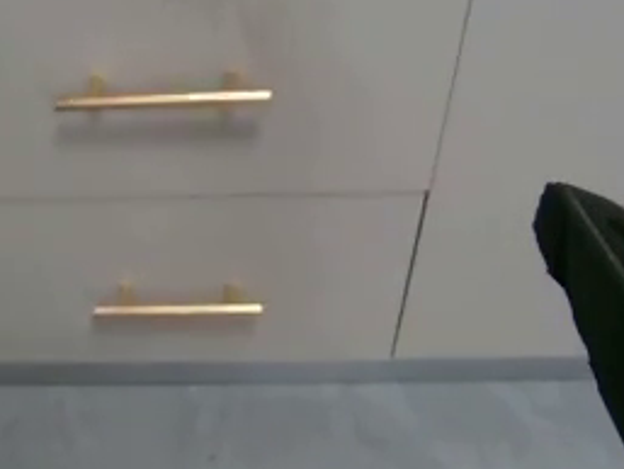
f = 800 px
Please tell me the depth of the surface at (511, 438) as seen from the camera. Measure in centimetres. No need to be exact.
79
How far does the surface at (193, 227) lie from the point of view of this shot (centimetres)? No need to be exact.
66
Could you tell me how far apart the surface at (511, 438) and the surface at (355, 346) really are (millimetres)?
167
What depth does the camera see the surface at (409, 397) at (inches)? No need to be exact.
32
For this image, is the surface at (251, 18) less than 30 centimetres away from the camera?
No.
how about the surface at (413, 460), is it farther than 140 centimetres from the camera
No.
